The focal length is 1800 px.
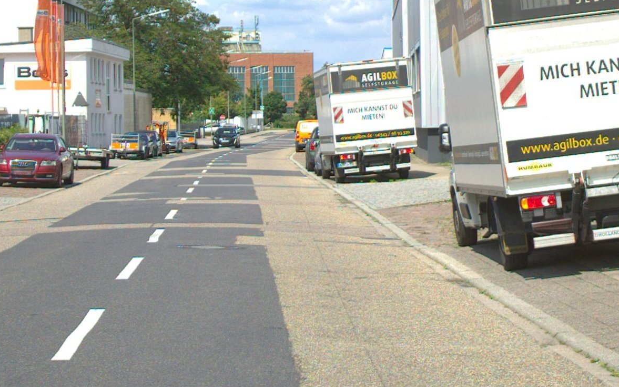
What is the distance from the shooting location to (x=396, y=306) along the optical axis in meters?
15.6

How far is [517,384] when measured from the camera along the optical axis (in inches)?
426

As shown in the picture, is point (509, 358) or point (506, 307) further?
point (506, 307)

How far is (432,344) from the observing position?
520 inches

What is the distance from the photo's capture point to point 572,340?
13.3 m

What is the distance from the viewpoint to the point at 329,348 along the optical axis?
1260cm

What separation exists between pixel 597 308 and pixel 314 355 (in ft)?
13.1

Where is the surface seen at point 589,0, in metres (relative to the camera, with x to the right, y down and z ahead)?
(2.69, -1.84, 17.37)

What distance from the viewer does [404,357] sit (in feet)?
39.6

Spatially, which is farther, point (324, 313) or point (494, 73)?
point (494, 73)

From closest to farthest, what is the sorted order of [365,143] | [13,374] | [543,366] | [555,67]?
[13,374], [543,366], [555,67], [365,143]

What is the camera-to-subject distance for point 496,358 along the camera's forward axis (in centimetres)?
1216

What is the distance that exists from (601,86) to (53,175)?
32138mm

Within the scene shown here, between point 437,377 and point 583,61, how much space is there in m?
6.94

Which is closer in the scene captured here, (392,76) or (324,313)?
(324,313)

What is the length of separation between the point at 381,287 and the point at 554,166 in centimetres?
202

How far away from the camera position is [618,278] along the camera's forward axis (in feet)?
56.8

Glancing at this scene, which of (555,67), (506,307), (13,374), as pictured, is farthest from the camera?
(555,67)

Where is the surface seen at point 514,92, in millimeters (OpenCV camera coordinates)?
(1980, -965, 17441)

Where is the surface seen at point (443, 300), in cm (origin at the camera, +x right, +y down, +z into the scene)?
(121, 96, 1634)

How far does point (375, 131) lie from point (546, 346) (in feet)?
117

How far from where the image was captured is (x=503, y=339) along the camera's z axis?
1348 centimetres

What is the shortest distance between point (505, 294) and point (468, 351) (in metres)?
4.45
